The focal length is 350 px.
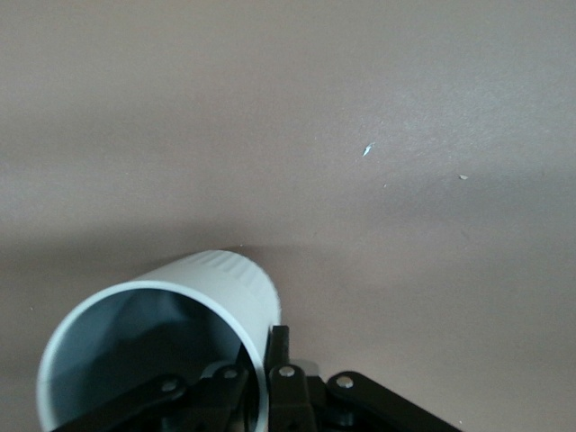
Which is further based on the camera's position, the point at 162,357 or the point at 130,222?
the point at 130,222

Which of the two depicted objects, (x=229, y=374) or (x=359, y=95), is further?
(x=359, y=95)

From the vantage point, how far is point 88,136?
21.8cm

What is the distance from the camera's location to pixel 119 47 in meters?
0.212

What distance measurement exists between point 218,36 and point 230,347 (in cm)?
19.0

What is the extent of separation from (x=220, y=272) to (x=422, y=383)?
0.162m

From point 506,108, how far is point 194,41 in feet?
0.647

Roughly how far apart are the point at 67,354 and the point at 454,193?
22.2cm

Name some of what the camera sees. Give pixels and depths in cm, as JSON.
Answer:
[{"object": "cup", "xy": [225, 279], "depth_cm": 16.6}]

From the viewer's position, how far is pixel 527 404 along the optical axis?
23.4 centimetres

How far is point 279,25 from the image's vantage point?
0.211m

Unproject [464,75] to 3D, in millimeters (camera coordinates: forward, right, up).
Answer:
(213, 108, 88)

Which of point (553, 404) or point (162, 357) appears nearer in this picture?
point (162, 357)

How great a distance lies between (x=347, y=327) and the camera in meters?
0.229

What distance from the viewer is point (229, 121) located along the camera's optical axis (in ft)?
0.711

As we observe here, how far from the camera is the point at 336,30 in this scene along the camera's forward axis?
0.211 m

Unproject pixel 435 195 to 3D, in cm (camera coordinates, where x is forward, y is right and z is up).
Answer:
(22.1, 9.2, 1.4)

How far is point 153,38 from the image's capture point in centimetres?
21.2
